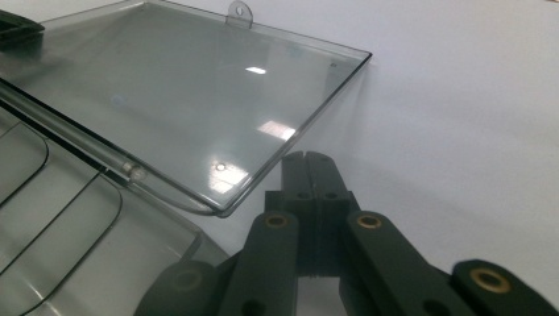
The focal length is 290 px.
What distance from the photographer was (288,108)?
5.79 inches

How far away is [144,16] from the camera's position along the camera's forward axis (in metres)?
0.21

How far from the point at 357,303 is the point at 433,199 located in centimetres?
6.9

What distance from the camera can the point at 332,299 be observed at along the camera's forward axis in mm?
94

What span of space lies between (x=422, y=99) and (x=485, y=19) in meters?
0.07

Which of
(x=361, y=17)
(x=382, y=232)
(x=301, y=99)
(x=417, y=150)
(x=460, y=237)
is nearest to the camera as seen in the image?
(x=382, y=232)

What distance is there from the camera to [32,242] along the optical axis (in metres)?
0.12

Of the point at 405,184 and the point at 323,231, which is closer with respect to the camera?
the point at 323,231

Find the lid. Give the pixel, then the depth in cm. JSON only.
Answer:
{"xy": [199, 107], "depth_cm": 15.4}

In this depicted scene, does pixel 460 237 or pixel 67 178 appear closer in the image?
pixel 460 237

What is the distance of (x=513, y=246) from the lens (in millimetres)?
102

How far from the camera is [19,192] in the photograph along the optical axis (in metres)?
0.14

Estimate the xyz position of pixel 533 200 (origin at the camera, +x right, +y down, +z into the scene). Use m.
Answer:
(0.098, 0.017, 0.110)

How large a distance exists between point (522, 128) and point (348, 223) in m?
0.11

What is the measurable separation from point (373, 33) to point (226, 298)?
0.17 metres

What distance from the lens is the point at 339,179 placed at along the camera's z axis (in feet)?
0.28

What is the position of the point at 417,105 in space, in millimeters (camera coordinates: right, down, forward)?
(67, -25, 139)

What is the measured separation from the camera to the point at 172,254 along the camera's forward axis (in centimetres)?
11.3
